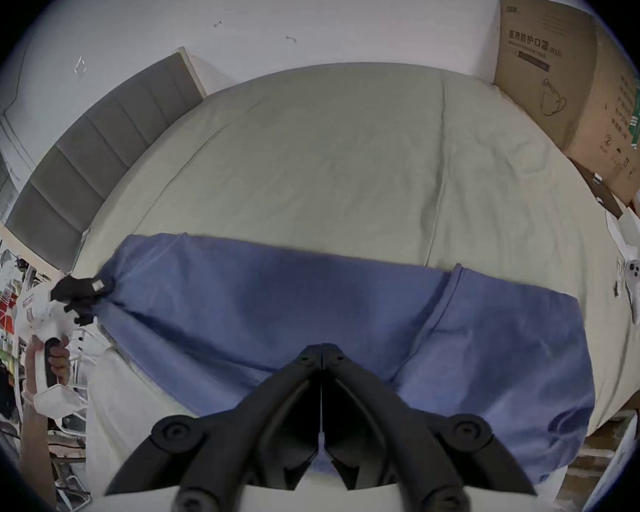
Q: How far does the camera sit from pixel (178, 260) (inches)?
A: About 8.8 inches
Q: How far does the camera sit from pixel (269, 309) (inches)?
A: About 7.0 inches
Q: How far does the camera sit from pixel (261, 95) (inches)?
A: About 20.6 inches
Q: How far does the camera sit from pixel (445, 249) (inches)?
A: About 7.0 inches
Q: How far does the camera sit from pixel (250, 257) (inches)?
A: About 8.2 inches
